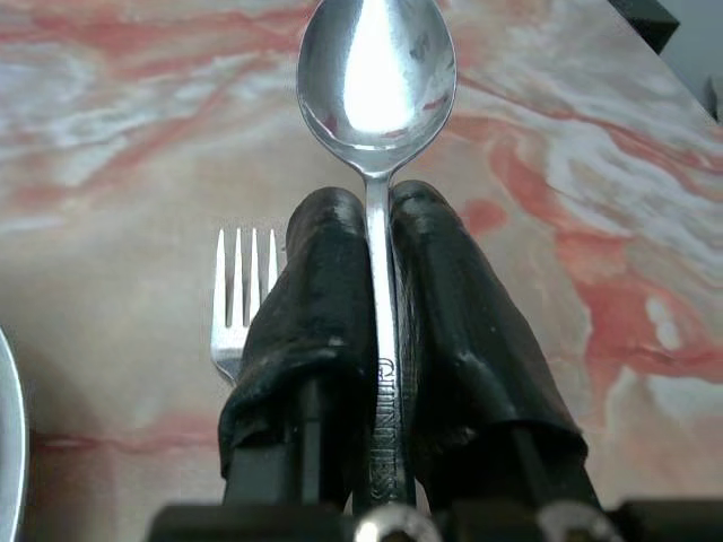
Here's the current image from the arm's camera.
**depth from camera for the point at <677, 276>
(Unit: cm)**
20

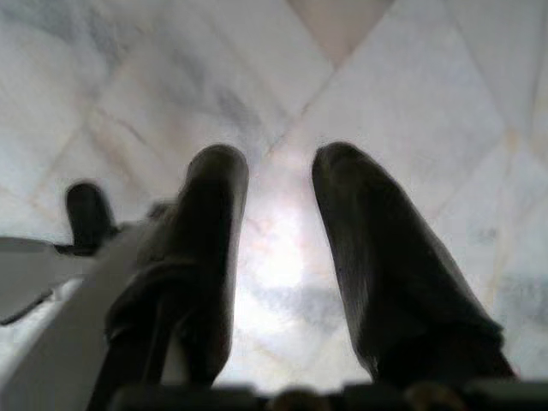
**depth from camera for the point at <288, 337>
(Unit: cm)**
66

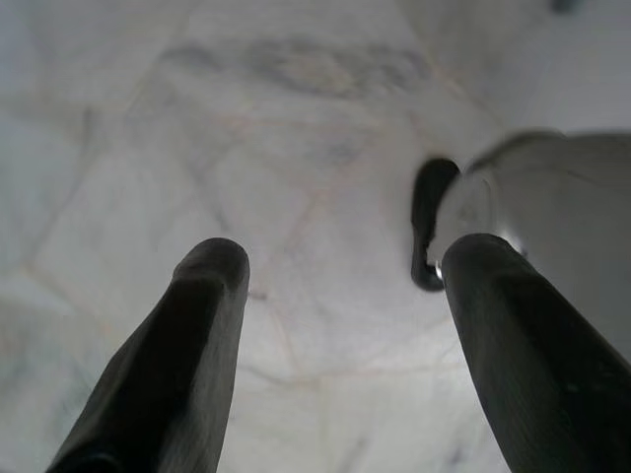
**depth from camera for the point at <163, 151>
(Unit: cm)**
58

